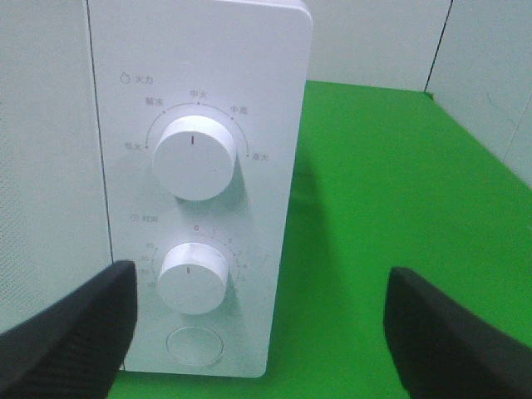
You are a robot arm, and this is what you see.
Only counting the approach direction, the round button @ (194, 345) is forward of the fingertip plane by 10.3 centimetres.
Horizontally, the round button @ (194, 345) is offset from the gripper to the left.
